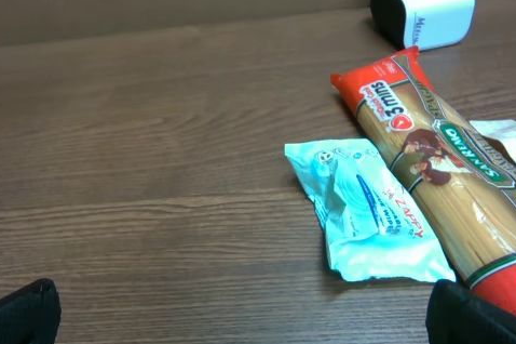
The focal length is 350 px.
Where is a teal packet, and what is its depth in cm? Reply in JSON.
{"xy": [382, 242], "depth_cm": 23.4}
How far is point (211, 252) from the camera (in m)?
0.27
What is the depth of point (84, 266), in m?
0.27
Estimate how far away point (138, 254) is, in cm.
27.4
